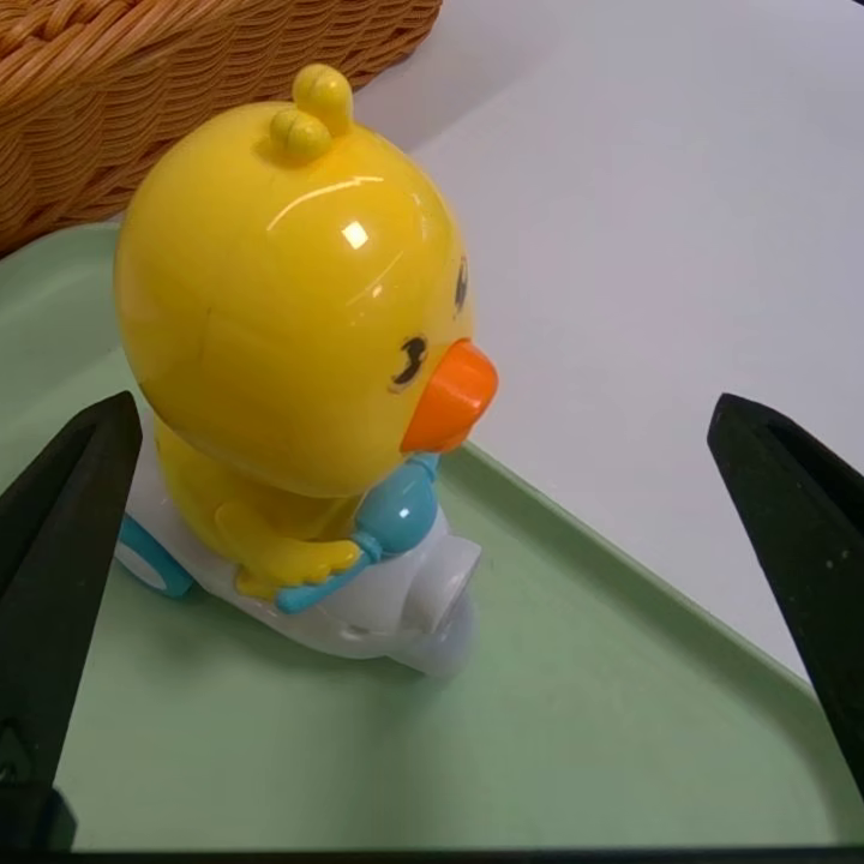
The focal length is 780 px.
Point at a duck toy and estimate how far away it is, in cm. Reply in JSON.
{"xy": [313, 373], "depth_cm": 10.0}
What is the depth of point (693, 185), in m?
0.306
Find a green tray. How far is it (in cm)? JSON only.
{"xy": [618, 733], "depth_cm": 18.1}
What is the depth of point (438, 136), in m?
0.303
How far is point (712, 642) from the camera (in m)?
0.188
